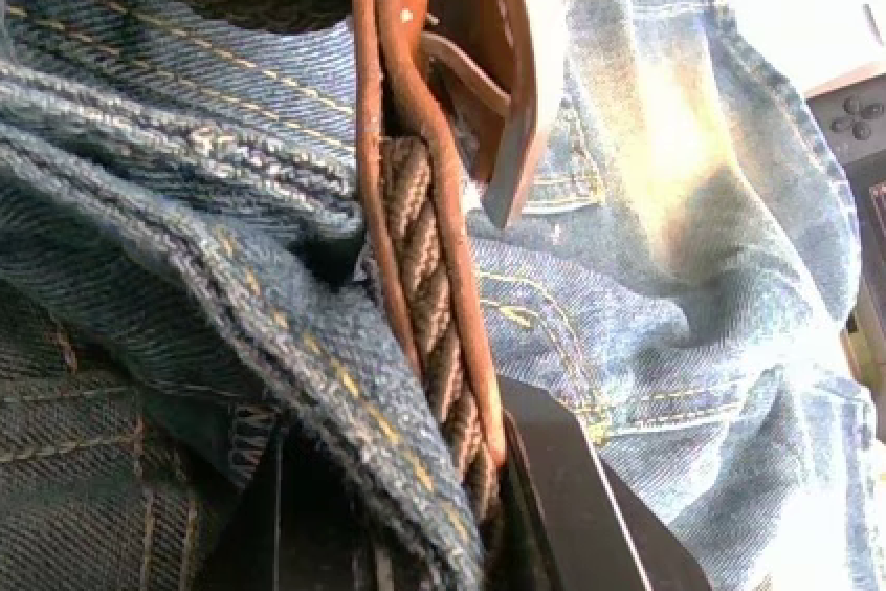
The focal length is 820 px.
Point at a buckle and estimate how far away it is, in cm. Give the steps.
Pixel: (497, 36)
Edges: (440, 77), (562, 77)
Span in the image = 562 - 440 = 122 px
Physical span ≈ 1.2 cm
Distance = focal length × physical span / span in the image = 820 × 1.2 / 122 = 8.1 cm
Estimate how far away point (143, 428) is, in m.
0.105
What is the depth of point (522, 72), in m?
0.075
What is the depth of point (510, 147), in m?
0.079
